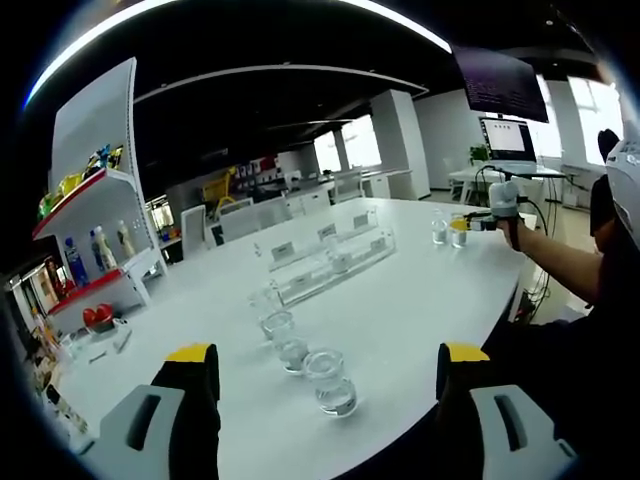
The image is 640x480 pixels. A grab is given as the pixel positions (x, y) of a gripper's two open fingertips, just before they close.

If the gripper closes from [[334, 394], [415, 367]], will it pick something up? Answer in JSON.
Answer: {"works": false, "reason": "finger_hits_object"}

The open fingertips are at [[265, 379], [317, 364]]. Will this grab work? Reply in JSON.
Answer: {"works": false, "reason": "finger_hits_object"}

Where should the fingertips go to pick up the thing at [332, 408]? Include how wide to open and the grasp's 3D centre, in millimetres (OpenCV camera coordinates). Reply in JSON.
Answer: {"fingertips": [[301, 390], [358, 370]], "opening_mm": 59, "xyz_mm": [4, 133, 174]}

